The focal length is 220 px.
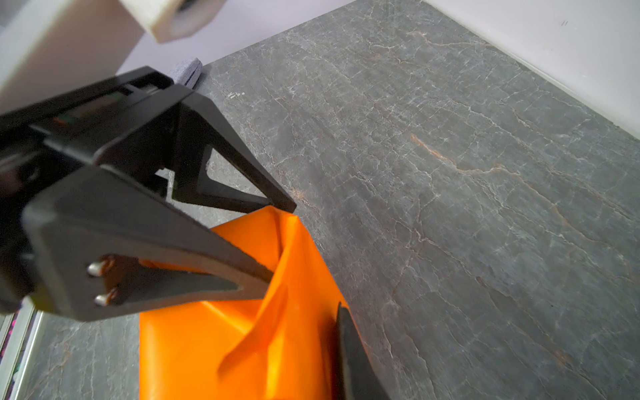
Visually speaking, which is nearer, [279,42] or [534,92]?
[534,92]

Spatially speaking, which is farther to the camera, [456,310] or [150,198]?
[456,310]

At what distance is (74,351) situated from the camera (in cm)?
24.9

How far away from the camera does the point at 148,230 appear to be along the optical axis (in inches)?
2.86

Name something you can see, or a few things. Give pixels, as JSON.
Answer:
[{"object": "paper", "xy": [208, 346]}]

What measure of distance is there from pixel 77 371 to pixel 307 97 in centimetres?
42.9

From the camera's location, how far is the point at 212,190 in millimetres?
148

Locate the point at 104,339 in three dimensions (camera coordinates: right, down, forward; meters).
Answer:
(-0.243, 0.153, 0.248)

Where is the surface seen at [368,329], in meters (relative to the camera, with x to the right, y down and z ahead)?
(0.041, 0.117, 0.204)

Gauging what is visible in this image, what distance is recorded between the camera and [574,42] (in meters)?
0.28

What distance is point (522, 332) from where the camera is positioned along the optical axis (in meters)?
0.18

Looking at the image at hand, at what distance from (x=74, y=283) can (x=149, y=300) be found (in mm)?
28

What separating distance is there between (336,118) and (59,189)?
31.6 centimetres

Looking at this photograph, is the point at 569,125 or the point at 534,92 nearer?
the point at 569,125

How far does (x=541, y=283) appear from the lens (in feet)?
0.64

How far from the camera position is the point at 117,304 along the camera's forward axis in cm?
8.9

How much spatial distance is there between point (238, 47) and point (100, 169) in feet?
1.84

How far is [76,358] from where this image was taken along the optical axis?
0.803 ft
